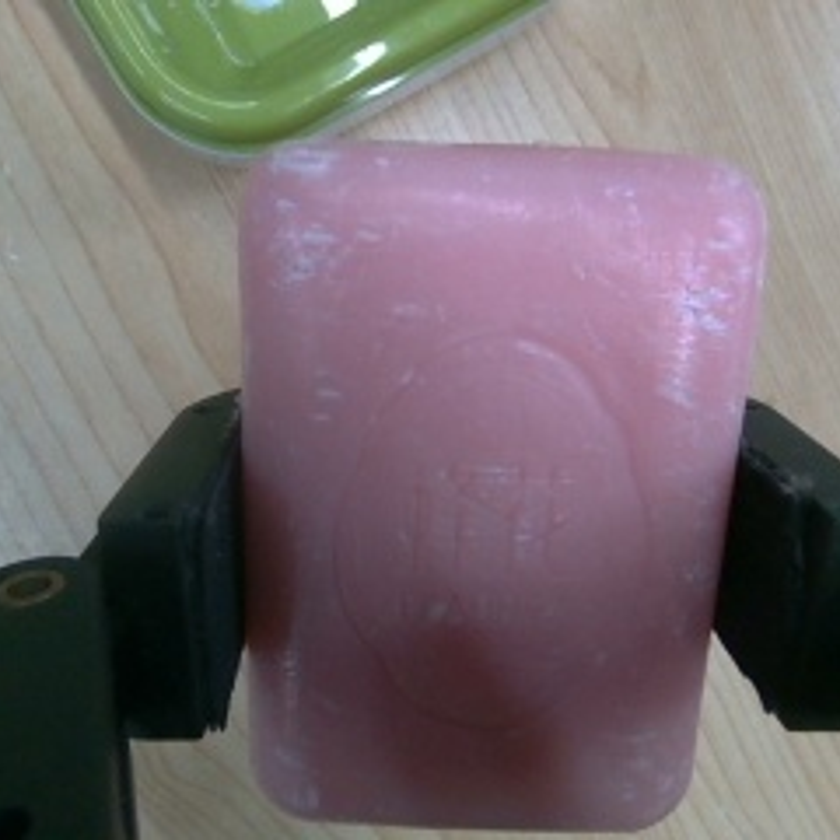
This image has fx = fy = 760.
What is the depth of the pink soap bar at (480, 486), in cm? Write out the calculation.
True span ≈ 4.8 cm
Endpoints: (247, 481), (726, 493)
Apparent span = √((726 − 247)² + (493 − 481)²) = 479 px
Depth = focal length × true span / apparent span = 760 × 4.8 / 479 = 7.6 cm
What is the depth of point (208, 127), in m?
0.12
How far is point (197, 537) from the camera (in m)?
0.07
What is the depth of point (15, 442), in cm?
15.9
